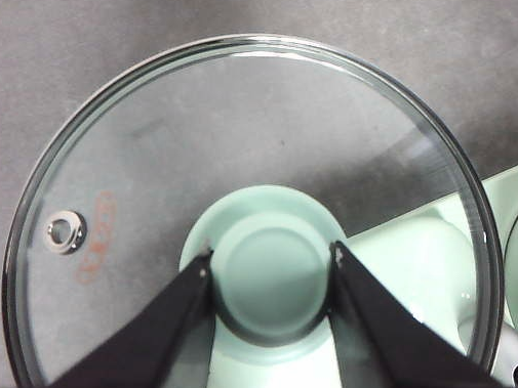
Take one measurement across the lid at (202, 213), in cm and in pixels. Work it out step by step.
True size ≈ 15.4 cm
Edges: (16, 213), (490, 213)
Size in the image = 490 − 16 = 474 px
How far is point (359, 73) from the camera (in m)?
0.169
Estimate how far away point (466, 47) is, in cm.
39.2
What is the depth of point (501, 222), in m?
0.305
